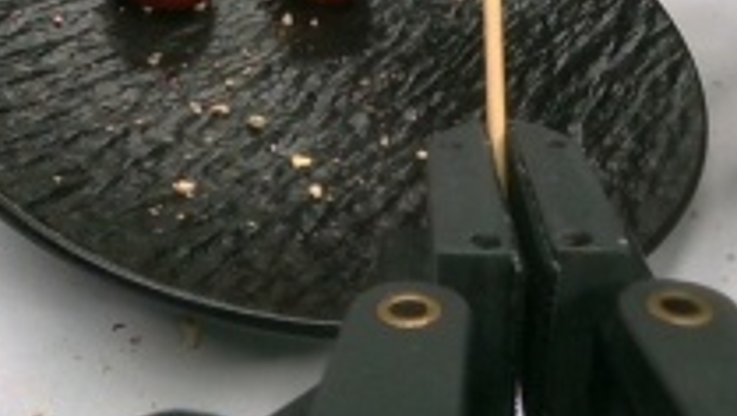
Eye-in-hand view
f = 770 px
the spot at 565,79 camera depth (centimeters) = 21.7
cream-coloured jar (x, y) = not in the image
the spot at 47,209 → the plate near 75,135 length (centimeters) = 2.7
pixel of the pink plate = not found
